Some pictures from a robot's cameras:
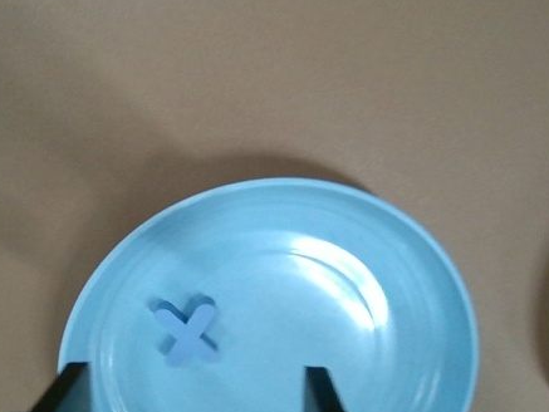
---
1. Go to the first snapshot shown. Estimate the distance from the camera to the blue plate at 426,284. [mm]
239 millimeters
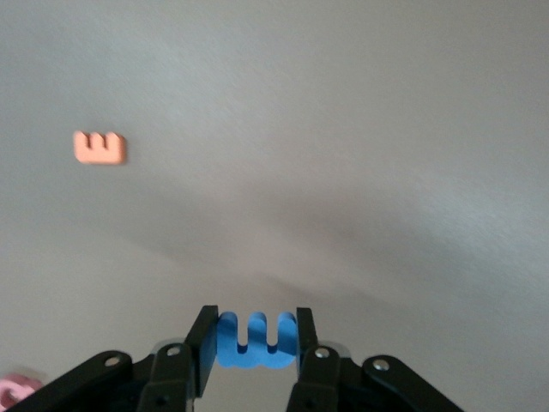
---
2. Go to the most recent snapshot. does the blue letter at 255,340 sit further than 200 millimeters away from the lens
No
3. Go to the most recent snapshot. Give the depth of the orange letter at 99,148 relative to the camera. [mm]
231 millimeters
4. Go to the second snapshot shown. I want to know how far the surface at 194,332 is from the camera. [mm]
134 millimeters
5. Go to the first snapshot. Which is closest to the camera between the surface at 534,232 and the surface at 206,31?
The surface at 206,31
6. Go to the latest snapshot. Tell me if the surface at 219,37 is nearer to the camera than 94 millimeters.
No
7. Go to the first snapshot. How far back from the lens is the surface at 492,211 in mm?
253 millimeters
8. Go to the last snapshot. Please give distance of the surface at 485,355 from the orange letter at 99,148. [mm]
322 millimeters
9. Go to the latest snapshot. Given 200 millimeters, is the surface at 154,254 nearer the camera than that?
No
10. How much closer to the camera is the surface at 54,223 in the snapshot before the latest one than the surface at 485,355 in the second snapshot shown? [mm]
36 millimeters
